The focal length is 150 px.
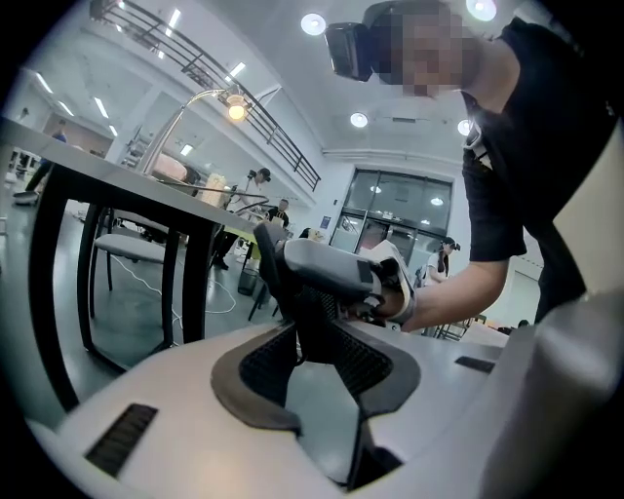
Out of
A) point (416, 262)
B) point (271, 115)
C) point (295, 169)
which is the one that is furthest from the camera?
point (295, 169)

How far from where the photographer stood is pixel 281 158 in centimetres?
382.8

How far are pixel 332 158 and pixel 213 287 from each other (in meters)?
5.99

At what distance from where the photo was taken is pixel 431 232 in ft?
12.17

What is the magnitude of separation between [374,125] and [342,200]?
271.3 centimetres

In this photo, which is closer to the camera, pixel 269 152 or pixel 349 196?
pixel 269 152

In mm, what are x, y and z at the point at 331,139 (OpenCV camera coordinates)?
(791, -4325, 5024)

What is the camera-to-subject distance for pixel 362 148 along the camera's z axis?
183.95 inches

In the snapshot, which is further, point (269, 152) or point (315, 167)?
point (315, 167)

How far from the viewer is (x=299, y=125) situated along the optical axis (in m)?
3.92

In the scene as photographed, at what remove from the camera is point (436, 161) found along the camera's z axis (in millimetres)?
3356

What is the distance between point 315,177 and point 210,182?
17.731ft

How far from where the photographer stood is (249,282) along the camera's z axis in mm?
1588

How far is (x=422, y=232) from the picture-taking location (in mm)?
3844

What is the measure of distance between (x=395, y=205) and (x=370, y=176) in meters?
1.46

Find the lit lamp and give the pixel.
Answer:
[235, 110]

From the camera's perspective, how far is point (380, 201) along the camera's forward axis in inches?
181.24

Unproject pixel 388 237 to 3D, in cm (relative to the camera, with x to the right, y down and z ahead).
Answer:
(239.8, -37.1, 431.3)
